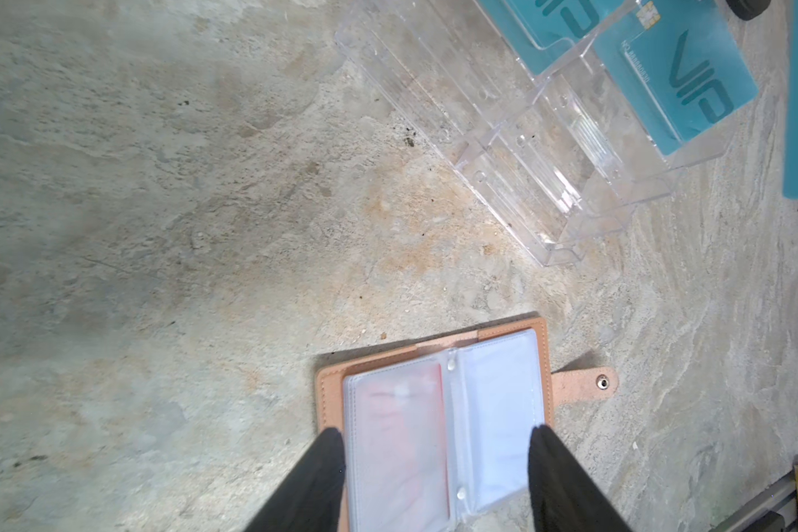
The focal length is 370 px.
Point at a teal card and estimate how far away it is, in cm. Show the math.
Position in the image: (669, 54)
Opposite edges: (641, 2), (719, 120)
Apparent span = sqrt((719 - 641)^2 + (120 - 2)^2) = 141 px
True span ≈ 8.4 cm
Distance = focal length * true span / apparent span = 370 * 8.4 / 141 = 22.0 cm
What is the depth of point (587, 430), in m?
0.286
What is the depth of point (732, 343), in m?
0.396
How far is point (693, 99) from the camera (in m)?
0.227
